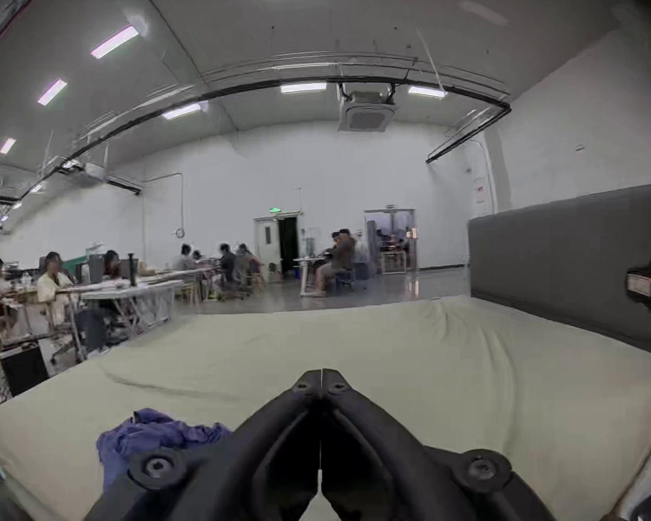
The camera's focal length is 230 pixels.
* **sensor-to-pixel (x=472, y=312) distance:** 1.03 metres
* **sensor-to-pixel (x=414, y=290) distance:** 4.46 metres
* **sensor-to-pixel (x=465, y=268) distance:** 7.06 metres
